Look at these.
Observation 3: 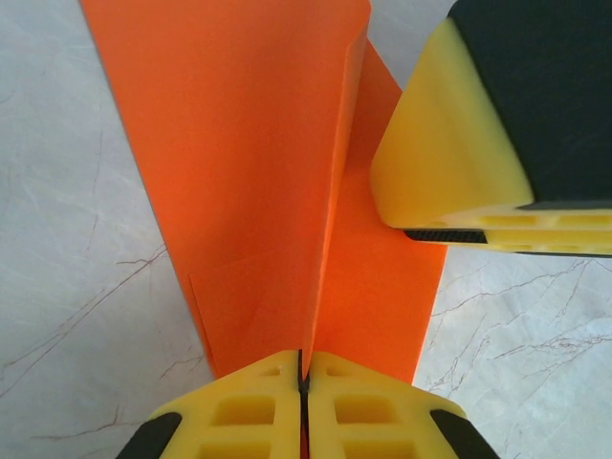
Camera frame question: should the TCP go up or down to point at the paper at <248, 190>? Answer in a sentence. For the fingers to point right at the paper at <248, 190>, the wrist-cam view says move up.
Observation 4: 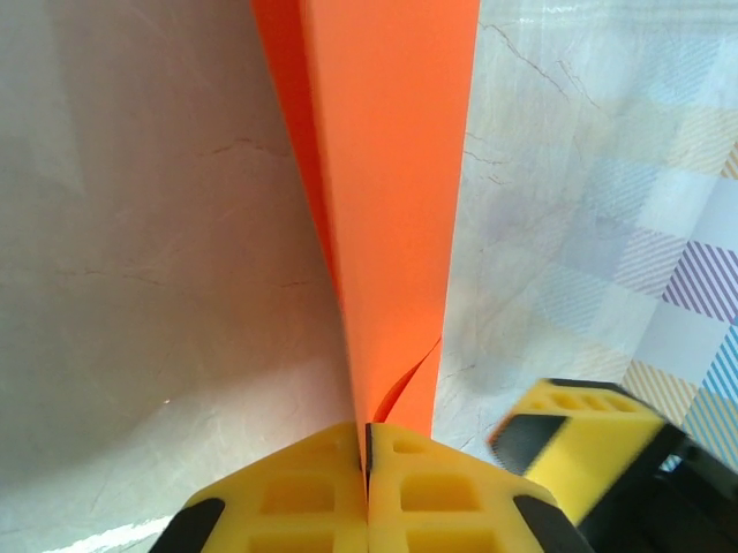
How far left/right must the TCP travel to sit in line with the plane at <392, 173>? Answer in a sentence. The side offset from the fingertips to the plane at <392, 173> works out to 0.6 centimeters right.
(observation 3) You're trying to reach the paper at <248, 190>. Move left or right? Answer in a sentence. Horizontally, the paper at <248, 190> is offset from the gripper to the left.
